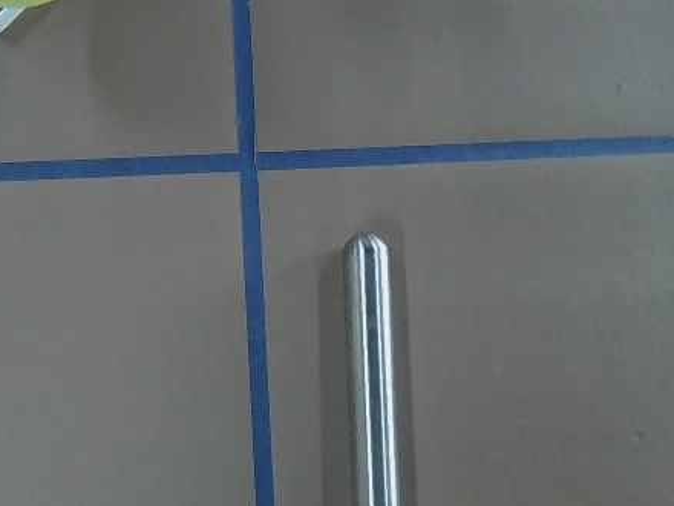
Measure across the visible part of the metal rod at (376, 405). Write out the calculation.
Actual size ≈ 2.2 cm
Opposite edges: (351, 407), (394, 405)
Size in pixels = sqrt((394 - 351)^2 + (407 - 405)^2) = 43 px
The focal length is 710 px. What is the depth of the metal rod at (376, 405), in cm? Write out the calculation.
Distance = focal length * actual size / size in pixels = 710 * 2.2 / 43 = 36.3 cm
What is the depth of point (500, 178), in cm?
38.4
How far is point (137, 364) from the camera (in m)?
0.373
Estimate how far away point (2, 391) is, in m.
0.369
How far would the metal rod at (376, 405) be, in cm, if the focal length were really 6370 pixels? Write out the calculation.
Distance = focal length * actual size / size in pixels = 6370 * 2.2 / 43 = 325.9 cm
